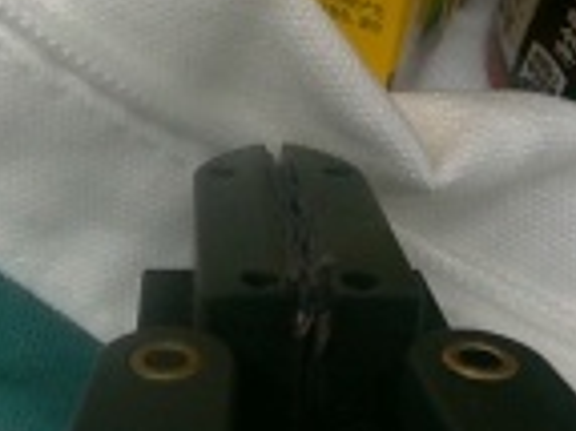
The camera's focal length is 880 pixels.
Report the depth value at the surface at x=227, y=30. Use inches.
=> The surface at x=227, y=30 sits about 3 in away.
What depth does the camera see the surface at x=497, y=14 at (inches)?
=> The depth is 6 in.
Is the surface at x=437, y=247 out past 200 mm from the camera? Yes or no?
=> No.
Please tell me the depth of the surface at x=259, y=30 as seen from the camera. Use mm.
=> Its depth is about 82 mm.
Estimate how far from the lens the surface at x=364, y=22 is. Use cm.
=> 11 cm, roughly.
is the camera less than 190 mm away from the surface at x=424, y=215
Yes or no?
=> Yes.
